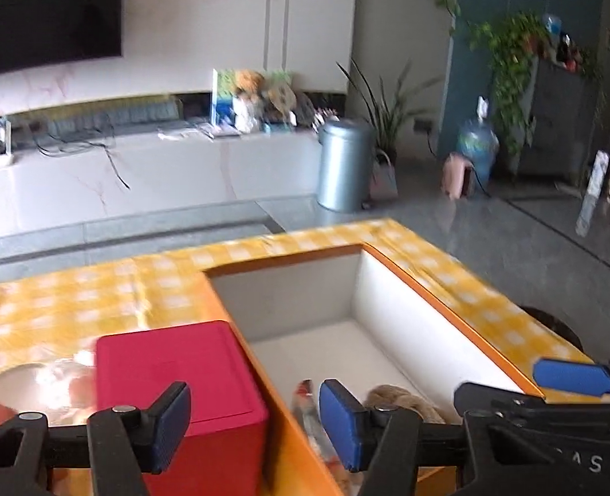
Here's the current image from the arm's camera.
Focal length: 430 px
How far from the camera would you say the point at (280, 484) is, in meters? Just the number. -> 0.294
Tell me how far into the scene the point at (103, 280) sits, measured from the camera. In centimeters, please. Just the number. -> 57.5
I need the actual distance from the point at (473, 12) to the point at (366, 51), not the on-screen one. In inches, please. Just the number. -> 37.7
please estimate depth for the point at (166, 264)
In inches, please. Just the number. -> 24.9
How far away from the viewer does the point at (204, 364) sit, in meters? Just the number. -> 0.300
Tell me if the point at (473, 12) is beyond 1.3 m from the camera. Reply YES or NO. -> YES
